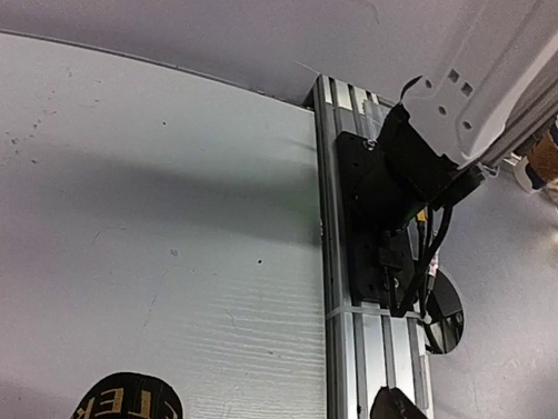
How much distance separates the camera from the spot at pixel (354, 336)? Answer in a sentence.
Along the camera's viewing axis, the spot at pixel (354, 336) is 11.6 in out.
From this vantage point, how far off is the spot at pixel (217, 5)? Answer in a sentence.
In this image, the depth of the spot at pixel (217, 5) is roughly 14.5 in.
Does the gap between the lens and the spot at pixel (334, 277) exceed 30 in? Return a boolean.
False
Kindly provide the distance between the spot at pixel (217, 5) and the spot at pixel (221, 128). Answer in a sentence.
The vector from the spot at pixel (217, 5) to the spot at pixel (221, 128) has a length of 5.5 in.
Would you say the spot at pixel (497, 358) sits under 20 in away from the camera? Return a boolean.
True
Say the depth of the spot at pixel (221, 128). Answer in a sentence.
Seen from the camera, the spot at pixel (221, 128) lies at a depth of 14.9 in.
What distance is the spot at pixel (101, 45) from the camera at? Answer in a sentence.
The z-distance from the camera to the spot at pixel (101, 45) is 15.4 in.
please estimate depth for the spot at pixel (191, 111)
Answer in a sentence.
The spot at pixel (191, 111) appears at a camera distance of 14.8 in.
